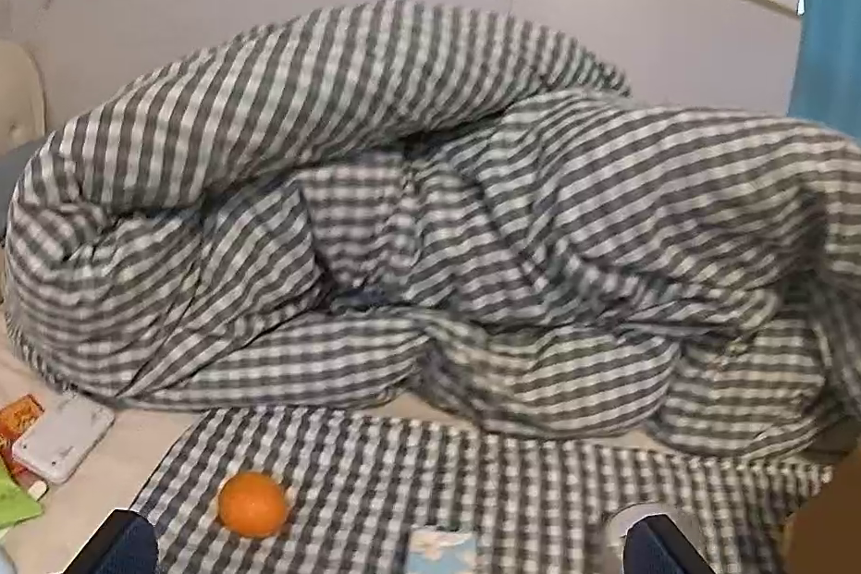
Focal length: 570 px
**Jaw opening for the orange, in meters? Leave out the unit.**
0.056

